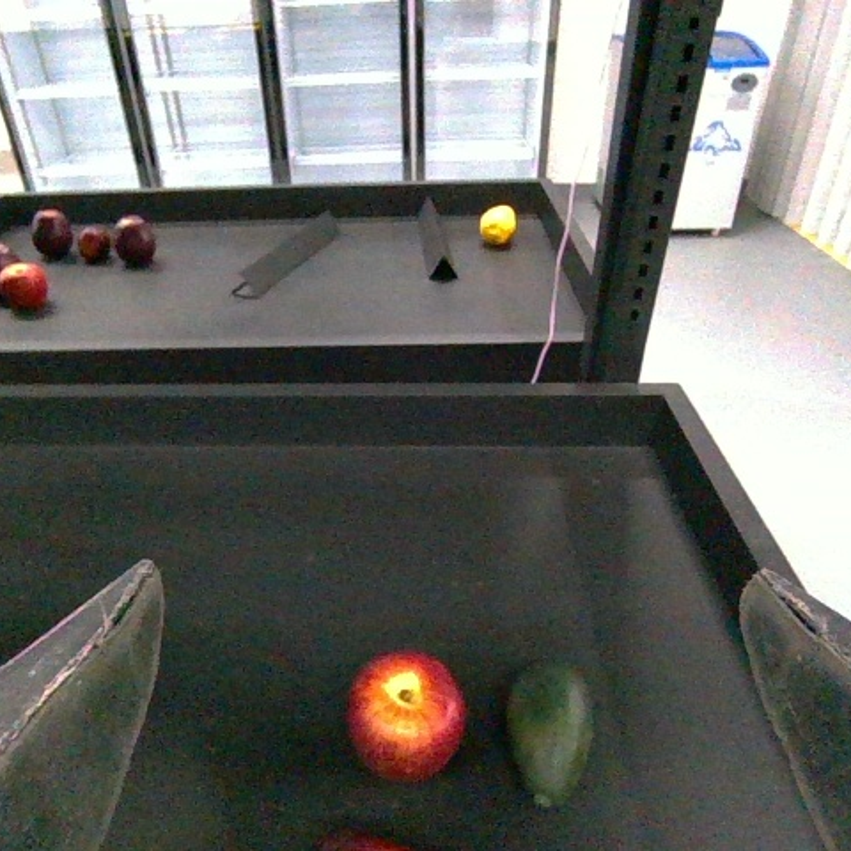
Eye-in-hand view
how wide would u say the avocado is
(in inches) 2.2 inches
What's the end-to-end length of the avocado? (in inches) 3.8 inches
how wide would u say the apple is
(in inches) 3.1 inches
